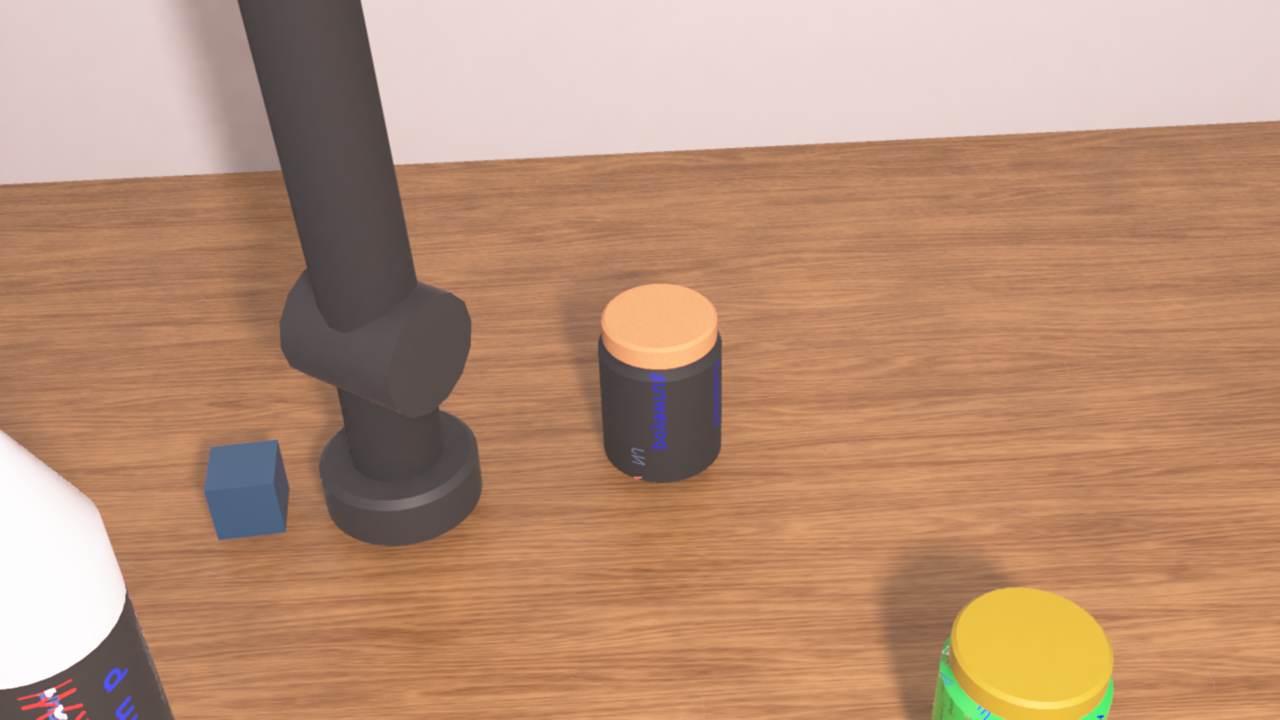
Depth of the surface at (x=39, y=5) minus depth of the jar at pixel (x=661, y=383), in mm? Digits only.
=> 266
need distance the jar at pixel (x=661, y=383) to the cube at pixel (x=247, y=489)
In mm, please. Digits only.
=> 237
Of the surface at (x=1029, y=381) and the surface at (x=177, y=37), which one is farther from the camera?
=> surface at (x=177, y=37)
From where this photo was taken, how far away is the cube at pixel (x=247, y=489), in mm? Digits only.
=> 787
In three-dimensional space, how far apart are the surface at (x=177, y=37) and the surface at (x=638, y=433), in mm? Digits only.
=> 518
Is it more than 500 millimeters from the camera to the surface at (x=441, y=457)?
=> Yes
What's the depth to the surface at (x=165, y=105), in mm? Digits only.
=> 1099
